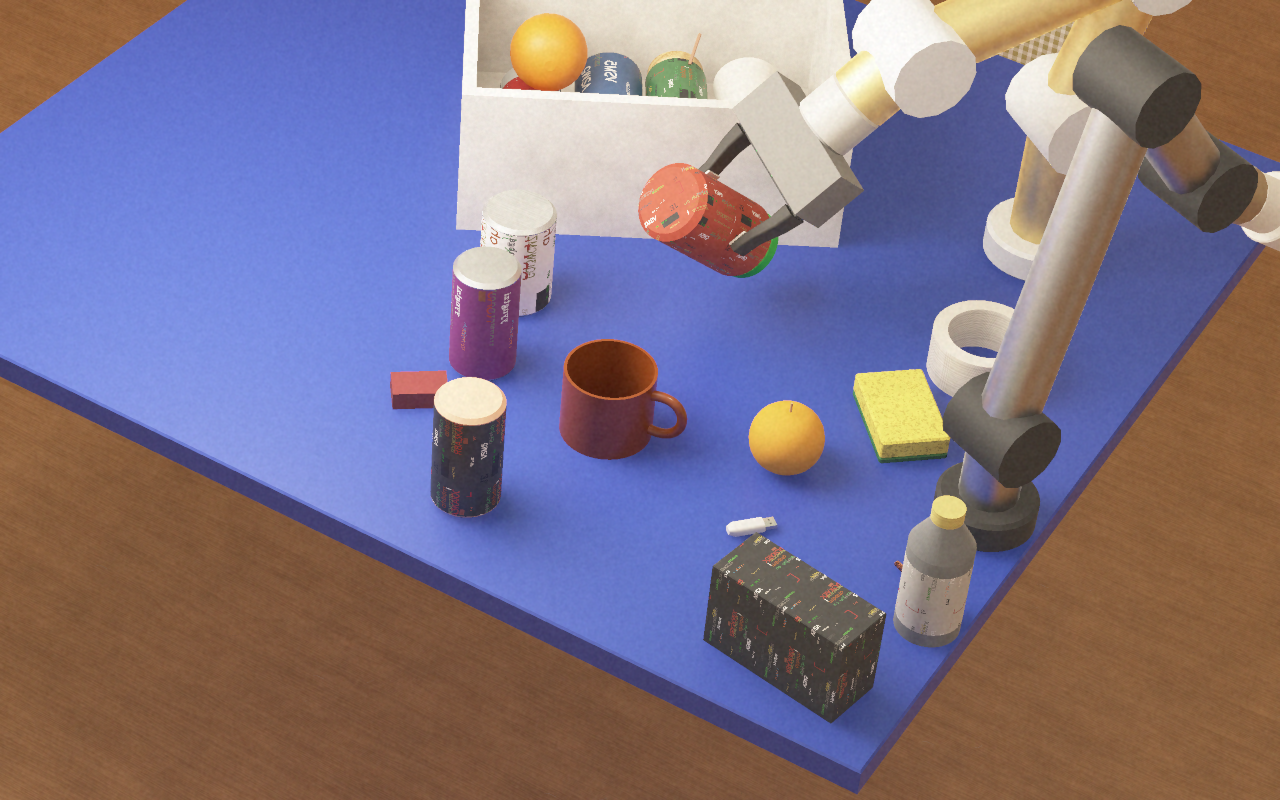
From the viewpoint of this photo, the bottle at [935, 576] is 2.61 m away.
Between the point at [169, 587] and the block at [415, 388], the lens is nearest to the block at [415, 388].
Checking the point at [829, 720] against the point at [654, 14], the one with less depth is the point at [829, 720].
The nearer to the camera, of the can at [524, 239] and the point at [453, 771], is the can at [524, 239].
The camera is separated from the point at [714, 497] by 2.80 m.
The depth of the point at [600, 353] is 2.85 m.
